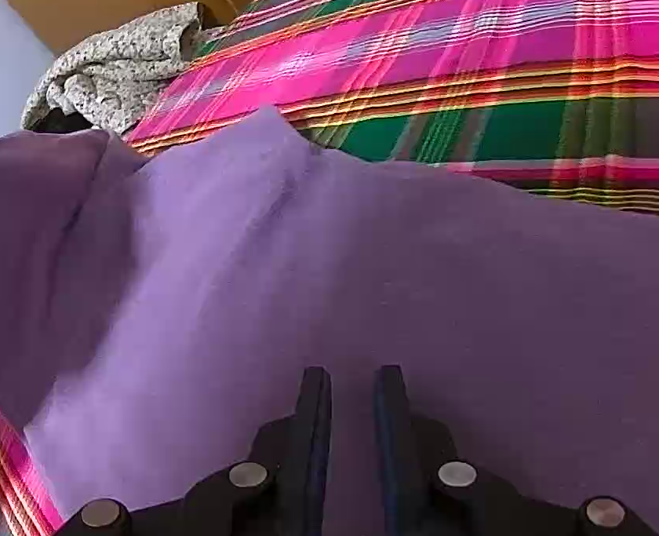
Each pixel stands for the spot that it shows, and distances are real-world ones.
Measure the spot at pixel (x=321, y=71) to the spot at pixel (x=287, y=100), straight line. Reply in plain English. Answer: The distance separating the spot at pixel (x=321, y=71) and the spot at pixel (x=287, y=100) is roughly 0.032 metres.
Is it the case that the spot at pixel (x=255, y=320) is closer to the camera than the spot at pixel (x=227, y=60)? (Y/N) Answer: Y.
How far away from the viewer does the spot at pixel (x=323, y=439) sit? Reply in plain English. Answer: The spot at pixel (x=323, y=439) lies at roughly 0.096 metres from the camera.
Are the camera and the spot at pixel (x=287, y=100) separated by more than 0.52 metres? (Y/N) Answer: N.
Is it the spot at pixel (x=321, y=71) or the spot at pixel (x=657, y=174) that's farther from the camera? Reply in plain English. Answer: Looking at the spot at pixel (x=321, y=71) and the spot at pixel (x=657, y=174), the one further back is the spot at pixel (x=321, y=71).
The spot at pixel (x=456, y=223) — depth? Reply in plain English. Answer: Along the camera's viewing axis, the spot at pixel (x=456, y=223) is 0.149 metres out.
